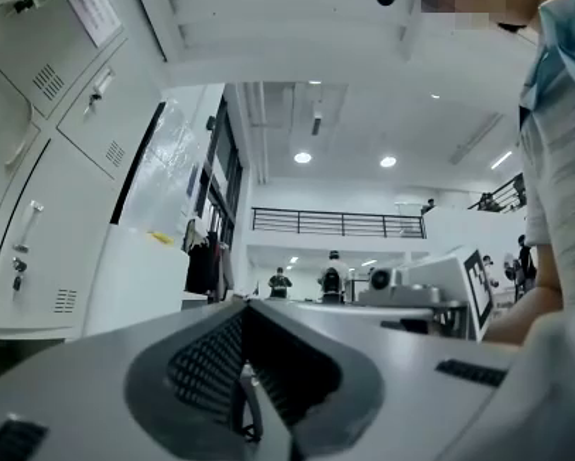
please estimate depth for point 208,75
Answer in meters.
1.325 m.
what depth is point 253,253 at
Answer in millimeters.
6931 mm.
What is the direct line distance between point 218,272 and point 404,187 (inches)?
290.0 in.
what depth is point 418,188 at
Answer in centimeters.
728.6 cm.
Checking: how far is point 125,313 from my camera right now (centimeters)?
54.5 cm.
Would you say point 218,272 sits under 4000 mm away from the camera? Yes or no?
Yes.
